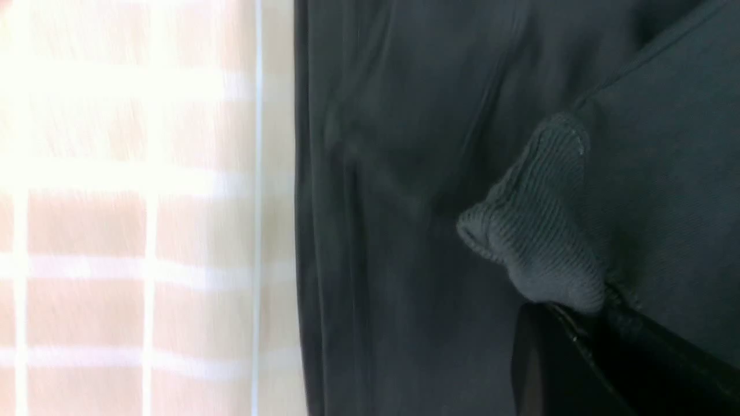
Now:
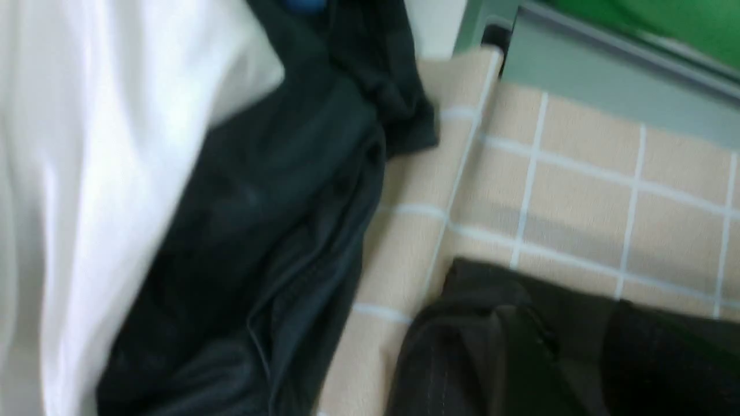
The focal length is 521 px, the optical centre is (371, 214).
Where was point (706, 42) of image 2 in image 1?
out of view
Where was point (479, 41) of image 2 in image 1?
out of view
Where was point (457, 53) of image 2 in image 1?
out of view
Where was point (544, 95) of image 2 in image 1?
out of view
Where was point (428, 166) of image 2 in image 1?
out of view
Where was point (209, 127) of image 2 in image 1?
out of view
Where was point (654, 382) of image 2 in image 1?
on the gripper
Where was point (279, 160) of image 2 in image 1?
out of view
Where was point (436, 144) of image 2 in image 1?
out of view
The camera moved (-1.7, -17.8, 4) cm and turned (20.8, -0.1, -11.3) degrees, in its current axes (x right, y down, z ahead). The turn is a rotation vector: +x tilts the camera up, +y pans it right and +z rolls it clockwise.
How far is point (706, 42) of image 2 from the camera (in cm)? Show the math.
In image 1: out of view, so can't triangulate
Depth by eye ≈ 23.1 cm
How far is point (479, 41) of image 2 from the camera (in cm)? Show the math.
In image 1: out of view, so can't triangulate
Depth by eye ≈ 21.5 cm
